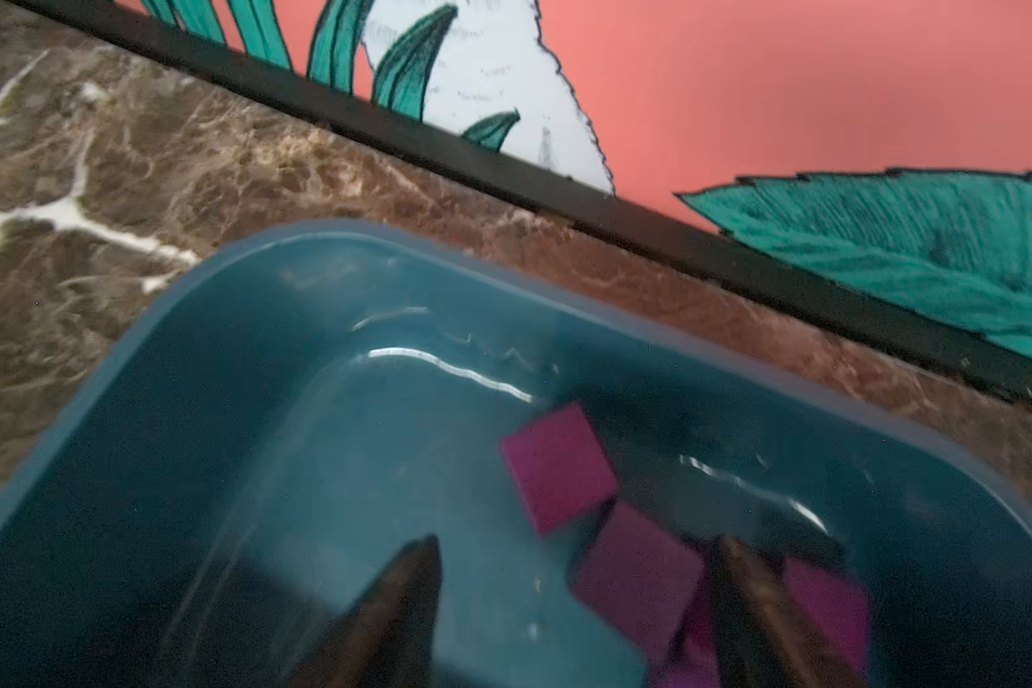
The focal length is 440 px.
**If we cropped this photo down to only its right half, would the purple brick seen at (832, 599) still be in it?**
Yes

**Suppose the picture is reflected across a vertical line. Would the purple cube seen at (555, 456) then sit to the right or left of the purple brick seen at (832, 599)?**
Right

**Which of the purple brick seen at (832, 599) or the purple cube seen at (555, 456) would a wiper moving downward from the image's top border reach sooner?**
The purple cube

